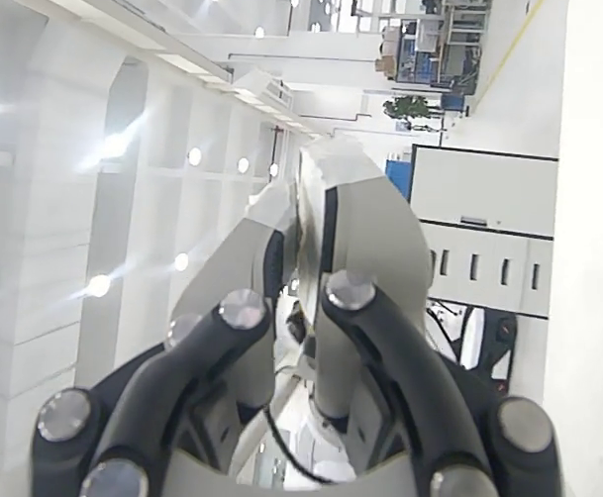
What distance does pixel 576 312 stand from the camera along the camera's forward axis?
0.553 m

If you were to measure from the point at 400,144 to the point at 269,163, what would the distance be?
192.4cm

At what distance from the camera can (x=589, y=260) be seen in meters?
0.517

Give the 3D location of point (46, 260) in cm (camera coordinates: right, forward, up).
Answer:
(-218.6, 396.0, -12.1)

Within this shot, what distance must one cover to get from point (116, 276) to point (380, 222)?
198.08 inches

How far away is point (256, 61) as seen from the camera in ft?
17.455

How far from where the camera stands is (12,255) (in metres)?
3.710

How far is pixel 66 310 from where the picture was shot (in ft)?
14.091

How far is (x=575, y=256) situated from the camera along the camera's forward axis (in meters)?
0.564

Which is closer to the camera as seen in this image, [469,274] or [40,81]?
[469,274]

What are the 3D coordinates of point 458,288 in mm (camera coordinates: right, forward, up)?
(836, 2599, -204)

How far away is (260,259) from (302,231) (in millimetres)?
19

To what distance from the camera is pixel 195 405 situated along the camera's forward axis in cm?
7.8

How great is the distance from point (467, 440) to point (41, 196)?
4.327 m

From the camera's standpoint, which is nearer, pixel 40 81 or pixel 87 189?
pixel 40 81

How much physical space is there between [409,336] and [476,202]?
8.363 ft

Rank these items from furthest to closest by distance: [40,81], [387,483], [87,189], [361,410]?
[87,189], [40,81], [361,410], [387,483]

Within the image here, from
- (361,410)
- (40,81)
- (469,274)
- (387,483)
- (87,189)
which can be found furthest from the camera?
(87,189)

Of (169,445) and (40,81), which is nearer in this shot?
(169,445)

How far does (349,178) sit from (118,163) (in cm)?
485.6

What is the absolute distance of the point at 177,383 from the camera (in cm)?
7.6

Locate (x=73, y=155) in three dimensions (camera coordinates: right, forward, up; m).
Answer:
(-1.999, 3.975, 0.803)

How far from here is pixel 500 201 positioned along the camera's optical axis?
2434 mm
